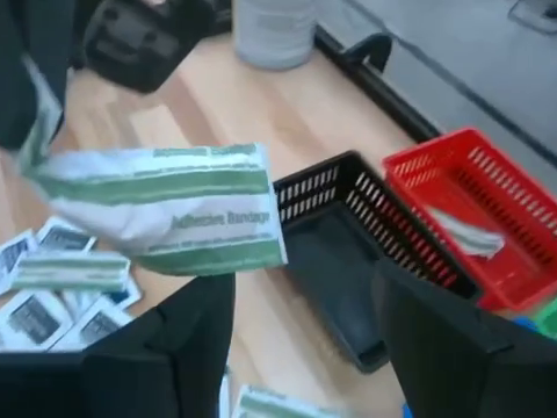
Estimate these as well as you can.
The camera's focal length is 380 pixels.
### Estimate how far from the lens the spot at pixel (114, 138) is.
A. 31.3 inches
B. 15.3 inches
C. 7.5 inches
B.

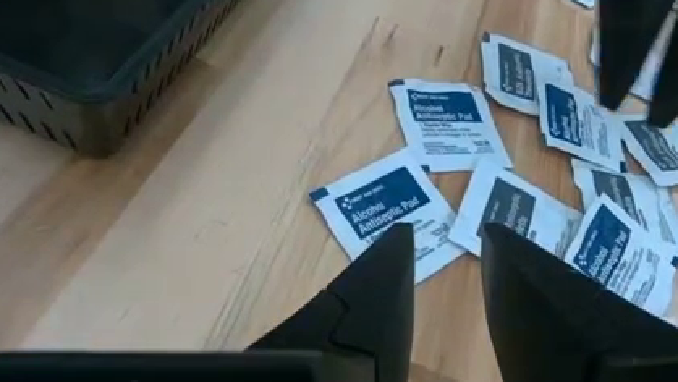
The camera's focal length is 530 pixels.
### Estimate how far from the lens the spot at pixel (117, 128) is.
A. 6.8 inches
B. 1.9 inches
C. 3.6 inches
A.

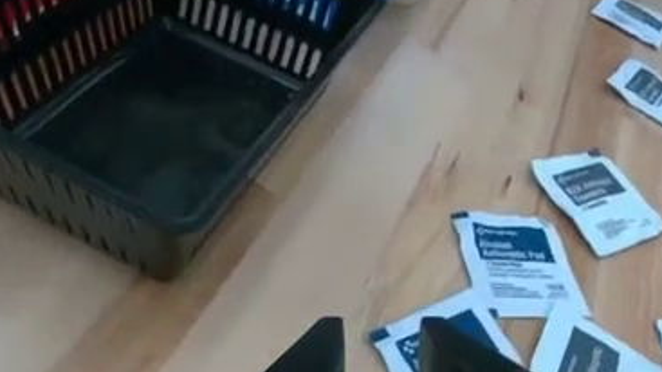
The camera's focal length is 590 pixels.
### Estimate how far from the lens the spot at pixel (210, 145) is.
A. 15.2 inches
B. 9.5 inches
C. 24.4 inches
B.

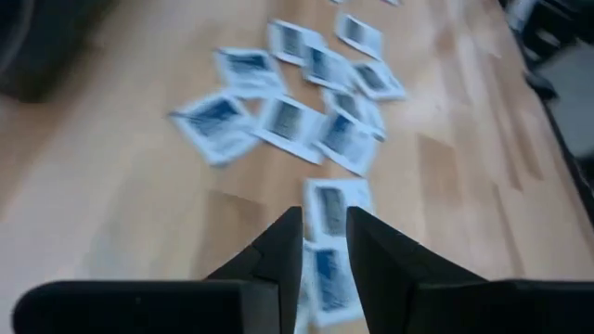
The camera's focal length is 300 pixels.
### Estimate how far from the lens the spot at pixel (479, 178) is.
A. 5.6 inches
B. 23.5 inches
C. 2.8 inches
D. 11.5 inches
D.

